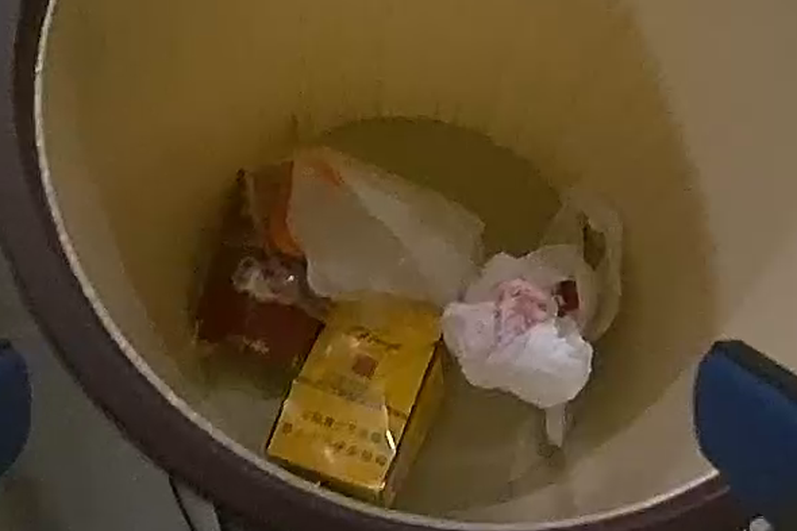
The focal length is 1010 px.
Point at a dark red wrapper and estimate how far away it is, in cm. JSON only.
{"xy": [250, 307], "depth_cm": 44.2}
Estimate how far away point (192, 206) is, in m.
0.425
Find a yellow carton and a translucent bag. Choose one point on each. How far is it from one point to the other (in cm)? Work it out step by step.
Yellow carton: pixel (358, 401), depth ≈ 41.9 cm
Translucent bag: pixel (385, 219), depth ≈ 41.8 cm
Difference in the image plane ≈ 8.0 cm
Depth difference = 41.9 - 41.8 = 0.1 cm
Distance = √(difference in the image plane² + depth difference²) = √(8.0² + 0.1²) = 8.0 cm
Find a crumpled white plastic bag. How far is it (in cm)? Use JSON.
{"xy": [520, 327], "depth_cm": 36.1}
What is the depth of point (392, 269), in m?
0.420
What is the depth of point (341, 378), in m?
0.425
